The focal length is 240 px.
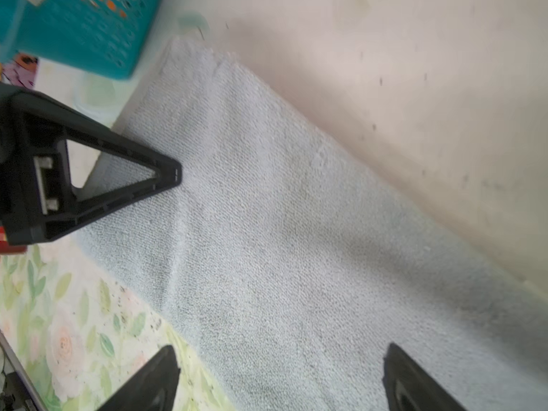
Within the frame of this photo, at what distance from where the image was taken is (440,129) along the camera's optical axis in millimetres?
145

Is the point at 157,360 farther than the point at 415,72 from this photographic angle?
No

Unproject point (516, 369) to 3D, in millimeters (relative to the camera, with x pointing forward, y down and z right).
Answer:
(111, 76, 121)

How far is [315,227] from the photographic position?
0.155 m

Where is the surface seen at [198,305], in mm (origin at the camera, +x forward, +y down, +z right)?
(179, 71, -57)

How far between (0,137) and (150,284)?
119mm

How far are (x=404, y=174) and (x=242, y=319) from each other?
142 millimetres

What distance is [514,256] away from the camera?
0.399 feet

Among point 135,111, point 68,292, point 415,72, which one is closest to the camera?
point 415,72

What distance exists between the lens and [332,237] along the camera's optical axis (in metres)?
0.151

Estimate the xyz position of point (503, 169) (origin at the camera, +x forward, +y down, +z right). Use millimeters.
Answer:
(129, -18, 125)

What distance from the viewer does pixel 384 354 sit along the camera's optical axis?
0.083m

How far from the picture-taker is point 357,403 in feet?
0.448

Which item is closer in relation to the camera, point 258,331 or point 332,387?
point 332,387

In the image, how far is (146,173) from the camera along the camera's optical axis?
0.171 meters

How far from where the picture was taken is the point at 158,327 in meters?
0.246

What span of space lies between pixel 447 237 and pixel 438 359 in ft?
0.209

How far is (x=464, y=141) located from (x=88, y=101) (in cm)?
45.0

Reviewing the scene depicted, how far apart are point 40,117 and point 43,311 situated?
403 millimetres

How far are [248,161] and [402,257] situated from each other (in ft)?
0.376

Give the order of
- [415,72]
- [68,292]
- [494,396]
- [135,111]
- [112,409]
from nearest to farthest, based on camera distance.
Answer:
[112,409] < [494,396] < [415,72] < [135,111] < [68,292]

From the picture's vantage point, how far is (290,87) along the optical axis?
0.643 ft

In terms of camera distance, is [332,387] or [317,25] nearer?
[332,387]
